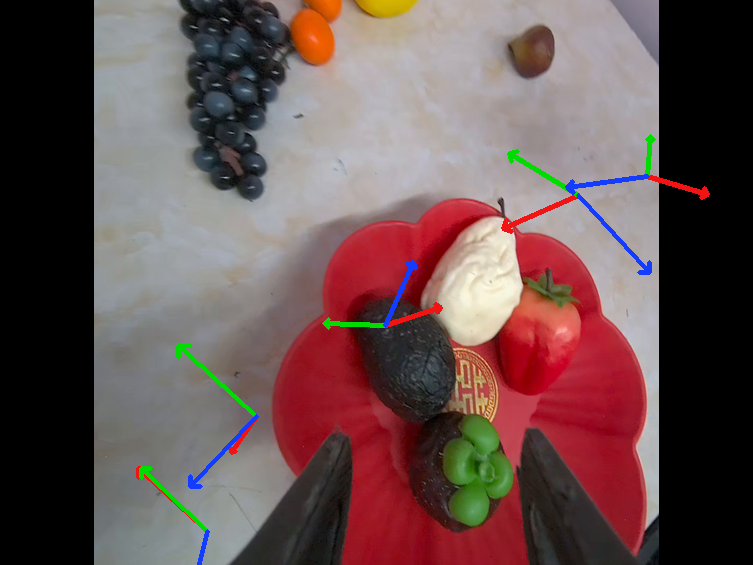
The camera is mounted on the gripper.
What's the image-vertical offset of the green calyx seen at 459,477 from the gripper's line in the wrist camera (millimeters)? Down by 104 mm
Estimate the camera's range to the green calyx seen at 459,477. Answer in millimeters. 196 mm
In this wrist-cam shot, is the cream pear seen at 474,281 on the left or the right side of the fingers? Right
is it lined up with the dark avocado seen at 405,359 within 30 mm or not No
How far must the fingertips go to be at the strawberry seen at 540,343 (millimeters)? 180 mm
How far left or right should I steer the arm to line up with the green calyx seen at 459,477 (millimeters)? Right by 16 mm
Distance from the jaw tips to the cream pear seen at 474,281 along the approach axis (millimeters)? 144 mm
